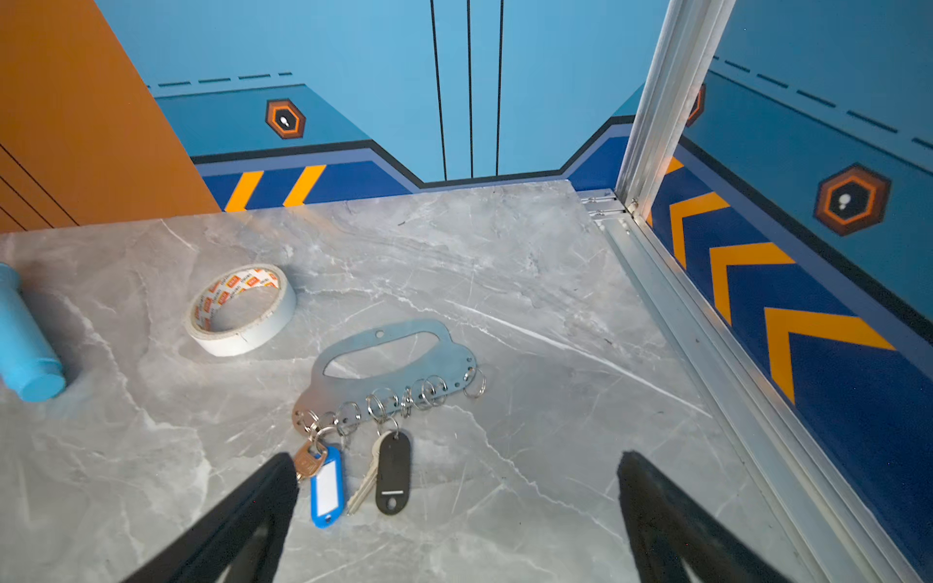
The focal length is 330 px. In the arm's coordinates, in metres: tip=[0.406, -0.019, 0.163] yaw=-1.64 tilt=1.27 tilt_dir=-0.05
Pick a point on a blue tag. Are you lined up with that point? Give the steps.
Blue tag: at (328, 478)
Going straight down, the gripper lands at: (468, 557)
Error right in the image ≈ -0.096 m
Error up in the image ≈ 0.041 m
Image right, in the arm's axes = (cos(yaw), sin(yaw)) = (cos(-1.64), sin(-1.64)) = (-0.069, -0.998)
Image up, in the arm's axes = (-sin(yaw), cos(yaw)) = (0.998, -0.069)
Move = error right * image right + error up * image up = -0.096 * (-0.069, -0.998) + 0.041 * (0.998, -0.069) = (0.048, 0.093) m
New position = tip + move = (0.406, -0.019) + (0.048, 0.093) = (0.454, 0.074) m
Distance to move = sqrt(0.048^2 + 0.093^2) = 0.105 m
Lined up (within 0.02 m)? 0.105 >= 0.02, so no
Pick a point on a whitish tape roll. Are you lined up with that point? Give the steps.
Whitish tape roll: at (228, 343)
Going straight down, the gripper lands at: (468, 557)
Error right in the image ≈ -0.209 m
Error up in the image ≈ 0.144 m
Image right, in the arm's axes = (cos(yaw), sin(yaw)) = (cos(-1.64), sin(-1.64)) = (-0.069, -0.998)
Image up, in the arm's axes = (-sin(yaw), cos(yaw)) = (0.998, -0.069)
Move = error right * image right + error up * image up = -0.209 * (-0.069, -0.998) + 0.144 * (0.998, -0.069) = (0.158, 0.199) m
New position = tip + move = (0.406, -0.019) + (0.158, 0.199) = (0.564, 0.180) m
Distance to move = sqrt(0.158^2 + 0.199^2) = 0.254 m
Lined up (within 0.02 m)? 0.254 >= 0.02, so no
